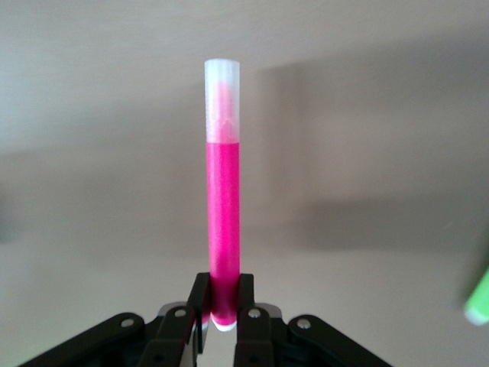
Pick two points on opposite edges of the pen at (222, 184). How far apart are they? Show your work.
Physical size ≈ 13.1 cm
Opposite edges: (221, 330), (223, 60)
Size in the image = sqrt((223 - 221)^2 + (330 - 60)^2) = 270 px
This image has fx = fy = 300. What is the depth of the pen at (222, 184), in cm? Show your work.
Depth = focal length * physical size / size in the image = 300 * 13.1 / 270 = 14.6 cm
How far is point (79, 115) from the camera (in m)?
0.215
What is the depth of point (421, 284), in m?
0.206
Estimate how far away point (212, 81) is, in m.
0.130
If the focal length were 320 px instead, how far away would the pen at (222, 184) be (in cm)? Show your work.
Depth = focal length * physical size / size in the image = 320 * 13.1 / 270 = 15.5 cm
